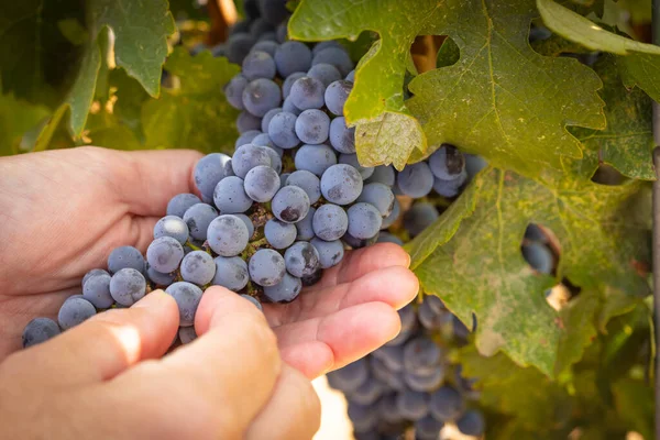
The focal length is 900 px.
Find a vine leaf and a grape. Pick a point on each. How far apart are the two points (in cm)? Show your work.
Vine leaf: at (514, 282), depth ≈ 30.8 cm
Grape: at (209, 173), depth ≈ 28.2 cm
Offset across the image ≈ 10.7 cm
Depth offset = 30.8 − 28.2 = 2.6 cm
Distance = √(offset across the image² + depth offset²) = √(10.7² + 2.6²) = 11.0 cm
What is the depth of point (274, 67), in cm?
30.9
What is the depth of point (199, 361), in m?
0.212
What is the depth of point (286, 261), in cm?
27.2
